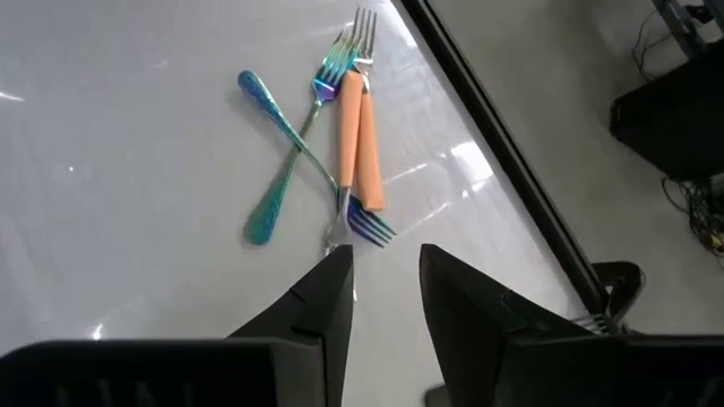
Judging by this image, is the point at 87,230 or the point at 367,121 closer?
the point at 87,230

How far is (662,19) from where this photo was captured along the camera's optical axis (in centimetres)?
250.9

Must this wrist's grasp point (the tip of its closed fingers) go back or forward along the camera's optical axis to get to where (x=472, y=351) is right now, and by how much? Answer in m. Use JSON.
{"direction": "back", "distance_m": 0.035}

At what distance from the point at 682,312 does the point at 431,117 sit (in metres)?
2.25

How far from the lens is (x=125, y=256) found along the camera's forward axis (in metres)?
0.23

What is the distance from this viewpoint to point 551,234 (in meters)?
0.39

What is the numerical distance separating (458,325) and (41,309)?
0.24 meters

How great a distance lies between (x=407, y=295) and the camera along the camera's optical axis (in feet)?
1.01

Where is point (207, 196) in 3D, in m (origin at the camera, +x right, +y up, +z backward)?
(-0.110, 0.004, -0.264)

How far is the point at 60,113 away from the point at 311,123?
0.565ft

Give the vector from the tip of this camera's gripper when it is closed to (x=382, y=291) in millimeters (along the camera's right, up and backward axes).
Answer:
(7, -53, -190)

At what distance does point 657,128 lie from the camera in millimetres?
1919

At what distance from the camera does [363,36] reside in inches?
14.47

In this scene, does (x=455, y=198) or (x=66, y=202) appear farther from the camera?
(x=455, y=198)

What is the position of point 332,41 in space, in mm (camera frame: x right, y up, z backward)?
(-27, 153, -351)

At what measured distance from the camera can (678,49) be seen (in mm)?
2452

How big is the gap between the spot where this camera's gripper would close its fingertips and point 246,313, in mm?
179

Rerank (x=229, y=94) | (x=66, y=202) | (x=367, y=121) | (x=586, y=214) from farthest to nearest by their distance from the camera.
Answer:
1. (x=586, y=214)
2. (x=367, y=121)
3. (x=229, y=94)
4. (x=66, y=202)

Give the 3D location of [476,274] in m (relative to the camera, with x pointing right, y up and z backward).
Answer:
(0.028, -0.017, -0.088)

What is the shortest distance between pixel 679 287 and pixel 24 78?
8.439 feet

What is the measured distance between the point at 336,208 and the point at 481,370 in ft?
0.78

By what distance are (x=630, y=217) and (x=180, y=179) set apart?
2.27 meters

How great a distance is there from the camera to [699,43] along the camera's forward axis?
2.23m

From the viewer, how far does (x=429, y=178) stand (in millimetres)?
351

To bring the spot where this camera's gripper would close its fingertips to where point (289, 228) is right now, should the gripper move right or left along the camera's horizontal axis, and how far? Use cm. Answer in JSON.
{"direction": "left", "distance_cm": 6.5}

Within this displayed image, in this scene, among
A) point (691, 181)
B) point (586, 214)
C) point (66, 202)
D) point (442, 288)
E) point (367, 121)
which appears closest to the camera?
point (442, 288)

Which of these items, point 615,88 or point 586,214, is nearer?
point 586,214
